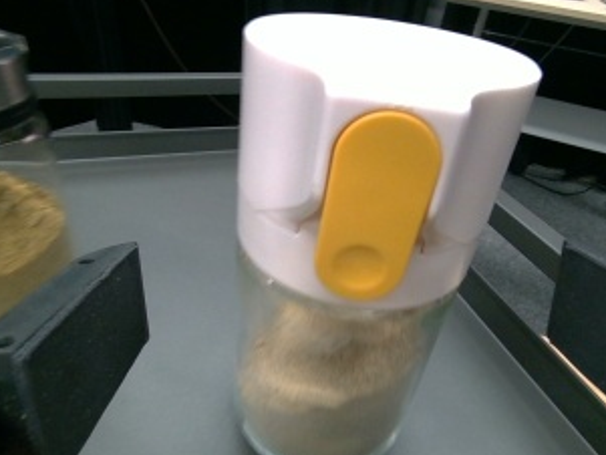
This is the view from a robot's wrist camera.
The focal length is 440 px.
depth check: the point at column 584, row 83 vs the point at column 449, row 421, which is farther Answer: The point at column 584, row 83 sits farther back.
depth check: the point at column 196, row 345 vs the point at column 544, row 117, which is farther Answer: The point at column 544, row 117 sits farther back.
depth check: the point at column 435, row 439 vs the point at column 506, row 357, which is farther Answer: The point at column 506, row 357 sits farther back.
